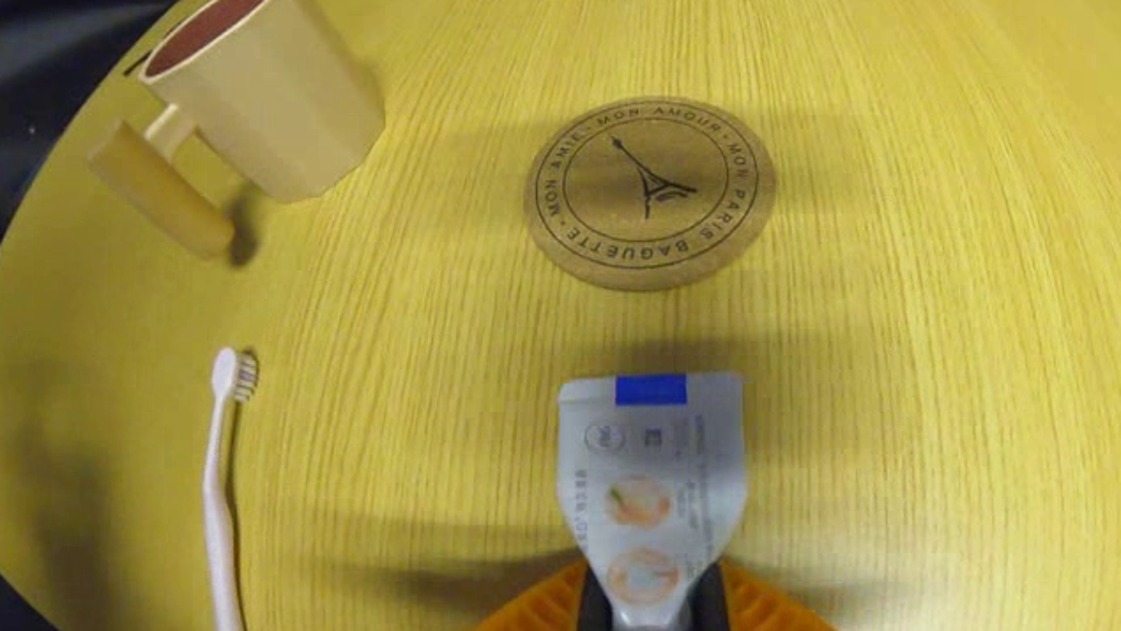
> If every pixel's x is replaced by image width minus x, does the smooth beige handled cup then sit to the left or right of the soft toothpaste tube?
right
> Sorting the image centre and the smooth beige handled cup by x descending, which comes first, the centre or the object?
the centre
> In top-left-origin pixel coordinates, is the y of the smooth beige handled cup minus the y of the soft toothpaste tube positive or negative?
negative
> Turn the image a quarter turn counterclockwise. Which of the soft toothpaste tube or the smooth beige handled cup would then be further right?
the soft toothpaste tube
